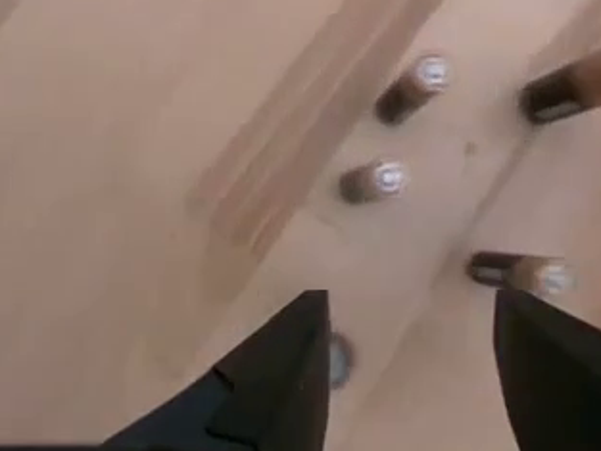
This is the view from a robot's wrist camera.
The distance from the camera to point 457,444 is 17.6 cm.
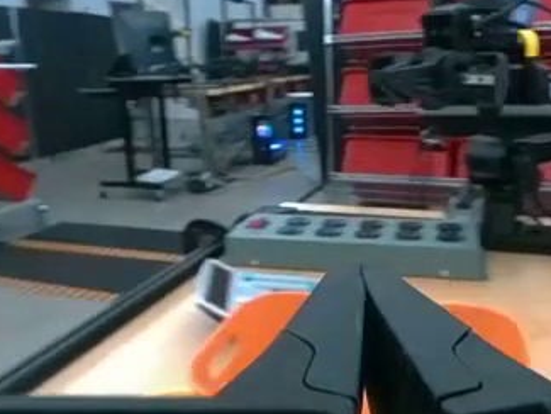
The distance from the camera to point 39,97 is 505.0 cm.
